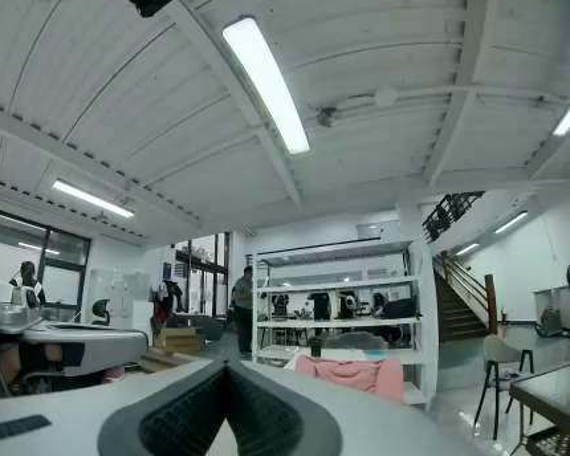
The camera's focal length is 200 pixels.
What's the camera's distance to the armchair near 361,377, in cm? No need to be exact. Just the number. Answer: 101
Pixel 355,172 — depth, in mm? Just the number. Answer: 2935
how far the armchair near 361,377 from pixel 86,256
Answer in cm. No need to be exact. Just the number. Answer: 516
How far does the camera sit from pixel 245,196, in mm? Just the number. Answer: 3274
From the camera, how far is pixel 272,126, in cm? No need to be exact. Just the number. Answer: 203
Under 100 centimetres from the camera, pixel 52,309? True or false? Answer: false
